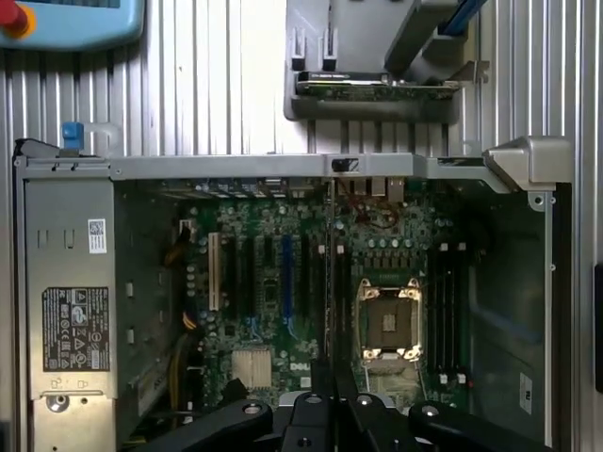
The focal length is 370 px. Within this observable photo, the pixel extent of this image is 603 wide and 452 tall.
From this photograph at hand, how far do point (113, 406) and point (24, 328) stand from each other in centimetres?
9.1

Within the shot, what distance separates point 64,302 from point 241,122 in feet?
0.88

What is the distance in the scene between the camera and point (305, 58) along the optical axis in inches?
16.95

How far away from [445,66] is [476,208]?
17.4 centimetres

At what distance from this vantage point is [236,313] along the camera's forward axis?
0.42 m

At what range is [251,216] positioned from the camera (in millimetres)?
425

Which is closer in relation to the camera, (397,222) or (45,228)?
(45,228)

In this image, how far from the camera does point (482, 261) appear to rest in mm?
396

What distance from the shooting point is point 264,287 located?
42.6 cm

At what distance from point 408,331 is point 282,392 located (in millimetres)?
162

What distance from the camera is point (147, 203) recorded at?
0.34 meters

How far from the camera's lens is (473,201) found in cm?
40.7

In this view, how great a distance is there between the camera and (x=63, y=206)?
0.900ft

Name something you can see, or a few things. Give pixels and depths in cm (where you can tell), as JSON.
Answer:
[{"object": "processor socket", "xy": [389, 326], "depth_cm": 42.5}, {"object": "motherboard", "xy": [272, 282], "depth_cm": 42.6}, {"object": "ram", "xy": [332, 282]}]

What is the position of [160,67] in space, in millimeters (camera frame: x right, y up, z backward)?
(-167, 195, -439)

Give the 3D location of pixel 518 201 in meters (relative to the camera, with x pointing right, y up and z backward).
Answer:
(0.184, 0.024, -0.311)

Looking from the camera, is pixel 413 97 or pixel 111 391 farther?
pixel 413 97

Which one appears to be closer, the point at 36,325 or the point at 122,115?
the point at 36,325
